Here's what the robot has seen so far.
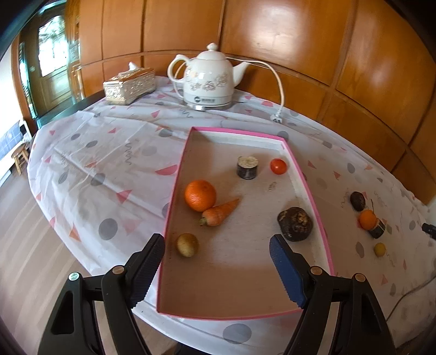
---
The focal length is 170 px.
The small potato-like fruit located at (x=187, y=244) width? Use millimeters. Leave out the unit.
24

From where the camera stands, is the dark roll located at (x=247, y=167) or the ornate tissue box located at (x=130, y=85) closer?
dark roll

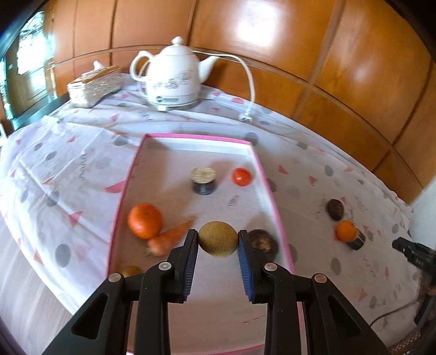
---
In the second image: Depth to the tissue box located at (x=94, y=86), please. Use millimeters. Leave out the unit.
331

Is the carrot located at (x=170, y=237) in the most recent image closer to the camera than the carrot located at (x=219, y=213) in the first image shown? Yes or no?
yes

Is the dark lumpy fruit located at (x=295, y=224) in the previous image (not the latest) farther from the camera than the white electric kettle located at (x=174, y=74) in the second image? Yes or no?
no

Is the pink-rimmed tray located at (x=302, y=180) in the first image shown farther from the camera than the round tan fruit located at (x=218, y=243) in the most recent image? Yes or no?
yes

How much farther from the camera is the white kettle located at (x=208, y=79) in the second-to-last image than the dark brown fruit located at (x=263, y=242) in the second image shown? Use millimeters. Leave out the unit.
191

